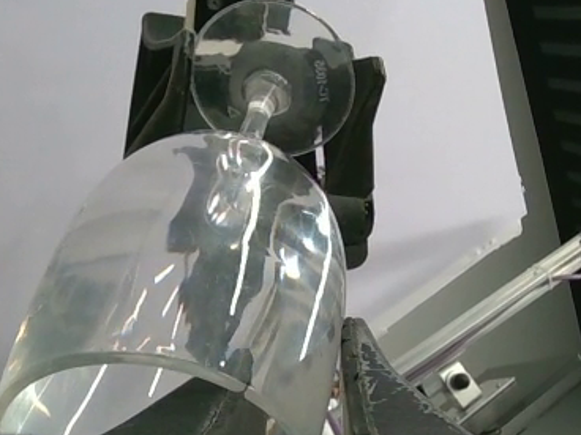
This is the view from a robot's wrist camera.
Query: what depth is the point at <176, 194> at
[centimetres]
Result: It's about 13.7 cm away.
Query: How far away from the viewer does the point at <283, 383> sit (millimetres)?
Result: Approximately 120 mm.
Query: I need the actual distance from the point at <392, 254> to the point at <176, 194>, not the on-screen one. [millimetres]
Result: Roughly 765 mm.
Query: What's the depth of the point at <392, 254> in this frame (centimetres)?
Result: Somewhere near 88.0 cm.
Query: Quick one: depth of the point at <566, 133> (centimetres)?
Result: The depth is 244.6 cm.
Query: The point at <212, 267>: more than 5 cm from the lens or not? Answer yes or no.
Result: yes
